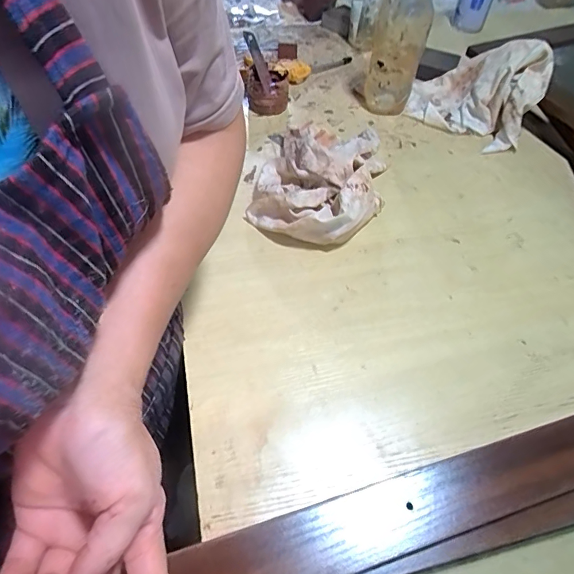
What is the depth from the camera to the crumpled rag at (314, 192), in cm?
53.1
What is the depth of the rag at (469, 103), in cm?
60.9
